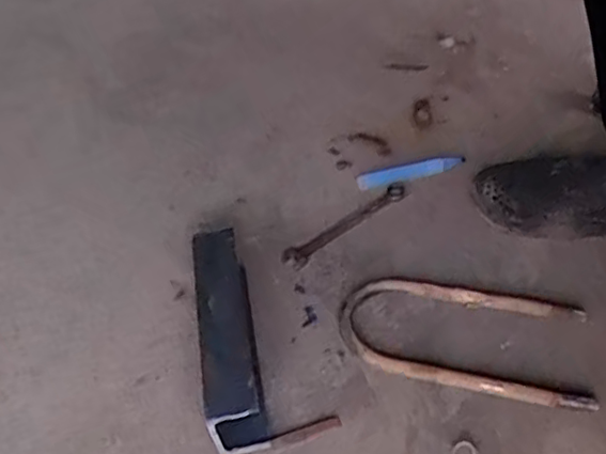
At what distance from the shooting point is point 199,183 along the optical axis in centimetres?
78.8

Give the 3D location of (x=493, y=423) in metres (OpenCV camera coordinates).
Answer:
(0.161, 0.166, 0.564)

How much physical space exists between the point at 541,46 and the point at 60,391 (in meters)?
0.798

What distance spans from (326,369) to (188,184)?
293 mm

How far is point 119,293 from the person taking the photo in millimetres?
660

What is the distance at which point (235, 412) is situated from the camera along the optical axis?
504 mm

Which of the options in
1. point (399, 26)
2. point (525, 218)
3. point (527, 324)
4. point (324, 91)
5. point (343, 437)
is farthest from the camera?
point (399, 26)

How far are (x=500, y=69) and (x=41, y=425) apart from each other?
2.465 feet

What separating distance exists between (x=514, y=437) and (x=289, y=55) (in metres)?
0.623

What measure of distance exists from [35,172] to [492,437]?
1.719 feet

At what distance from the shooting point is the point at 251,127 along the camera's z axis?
2.801 ft

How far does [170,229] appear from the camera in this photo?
0.724 meters

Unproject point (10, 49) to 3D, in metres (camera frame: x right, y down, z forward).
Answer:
(-0.370, -0.225, 0.880)

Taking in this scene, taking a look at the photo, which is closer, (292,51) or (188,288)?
(188,288)

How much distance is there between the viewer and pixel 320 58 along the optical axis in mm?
1003

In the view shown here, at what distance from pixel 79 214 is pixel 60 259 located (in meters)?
0.056

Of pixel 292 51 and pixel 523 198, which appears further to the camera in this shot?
pixel 292 51

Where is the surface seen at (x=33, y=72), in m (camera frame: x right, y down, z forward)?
(-0.365, -0.211, 0.944)

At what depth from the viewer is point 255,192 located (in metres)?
0.774

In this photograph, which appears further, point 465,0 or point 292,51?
point 465,0

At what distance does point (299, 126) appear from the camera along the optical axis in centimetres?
86.2

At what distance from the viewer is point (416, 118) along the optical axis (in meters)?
0.871

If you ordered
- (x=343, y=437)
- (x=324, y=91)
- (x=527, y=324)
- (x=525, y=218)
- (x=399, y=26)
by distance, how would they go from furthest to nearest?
1. (x=399, y=26)
2. (x=324, y=91)
3. (x=525, y=218)
4. (x=527, y=324)
5. (x=343, y=437)
